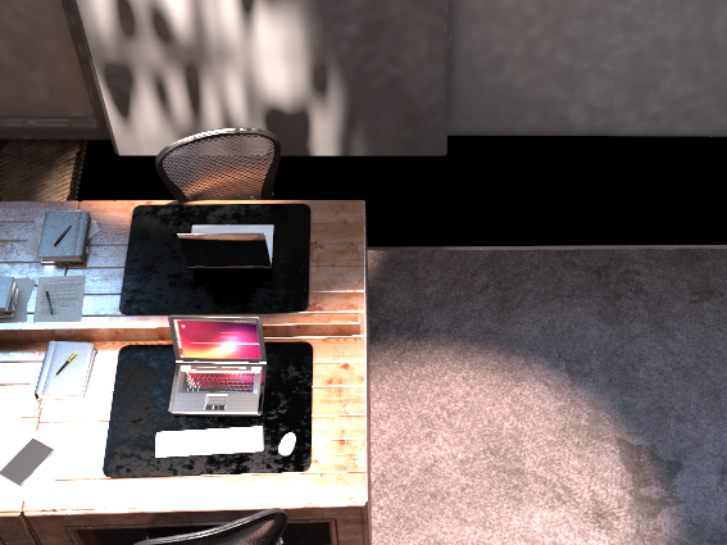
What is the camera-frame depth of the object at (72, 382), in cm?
488.7
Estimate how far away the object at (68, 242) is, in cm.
534.1
